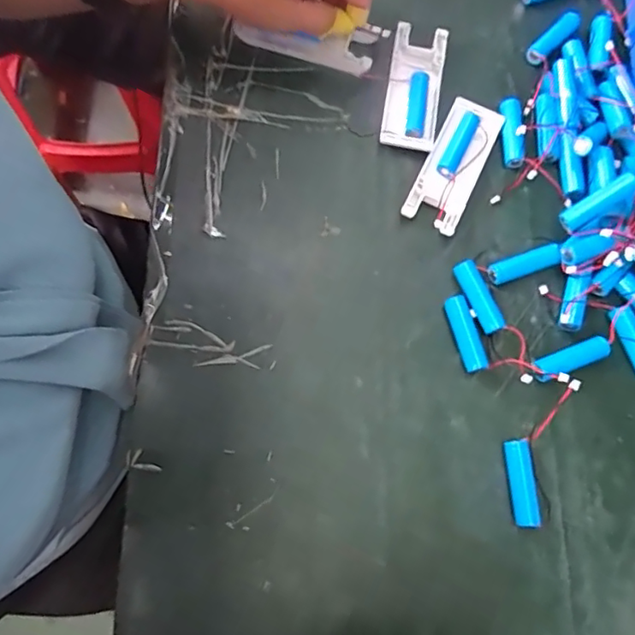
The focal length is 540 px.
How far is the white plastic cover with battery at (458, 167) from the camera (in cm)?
39.2
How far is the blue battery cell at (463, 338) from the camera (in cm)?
35.8
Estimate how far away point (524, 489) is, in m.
0.329
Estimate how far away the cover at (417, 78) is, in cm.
40.3
